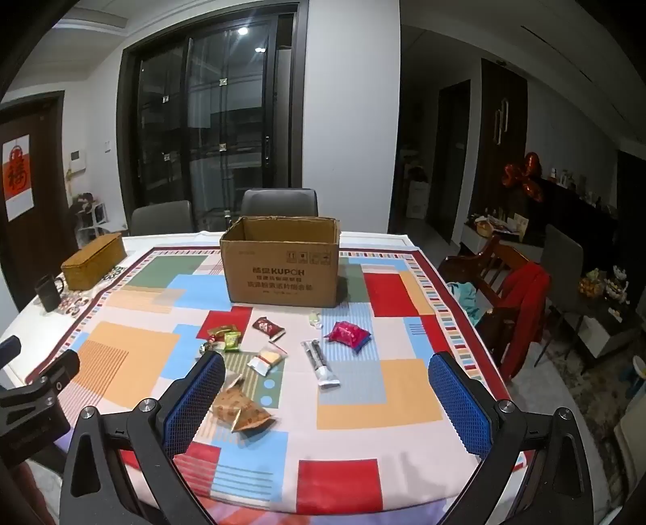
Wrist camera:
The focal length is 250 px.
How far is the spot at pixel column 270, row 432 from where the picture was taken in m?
Approximately 0.28 m
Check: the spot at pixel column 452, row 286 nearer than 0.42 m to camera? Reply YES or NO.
NO
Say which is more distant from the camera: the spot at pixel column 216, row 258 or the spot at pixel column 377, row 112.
The spot at pixel column 377, row 112
